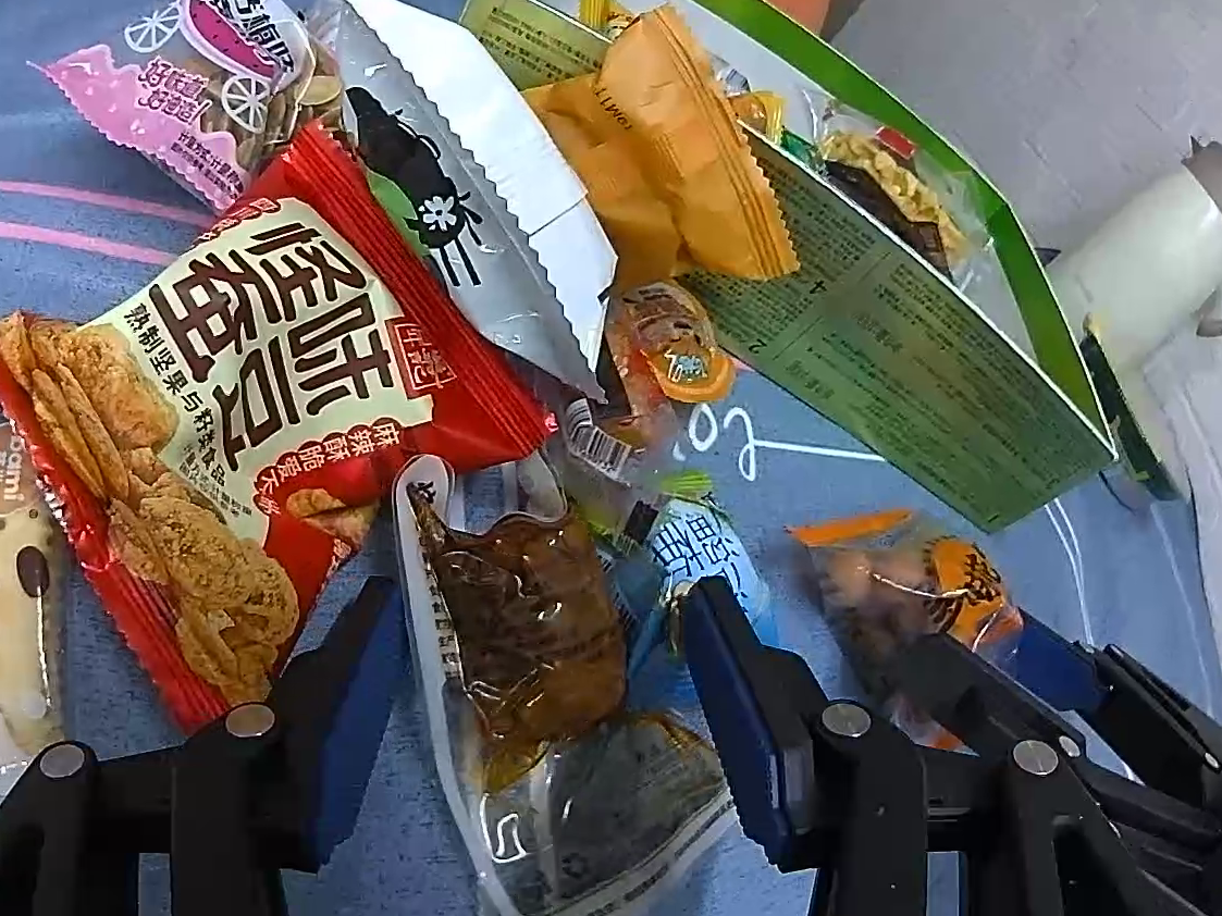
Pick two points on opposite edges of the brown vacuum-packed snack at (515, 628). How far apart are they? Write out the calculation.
Physical size: about 3.0 cm
Endpoints: (456, 644), (616, 602)
Size in the image = sqrt((616 - 456)^2 + (644 - 602)^2) = 165 px
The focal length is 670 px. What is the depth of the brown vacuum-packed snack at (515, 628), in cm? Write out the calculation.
Depth = focal length * physical size / size in the image = 670 * 3.0 / 165 = 12.2 cm
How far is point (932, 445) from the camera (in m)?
0.219
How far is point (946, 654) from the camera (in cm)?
13.1
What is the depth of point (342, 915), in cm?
9.1
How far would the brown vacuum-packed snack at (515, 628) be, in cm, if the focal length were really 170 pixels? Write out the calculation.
Depth = focal length * physical size / size in the image = 170 * 3.0 / 165 = 3.1 cm
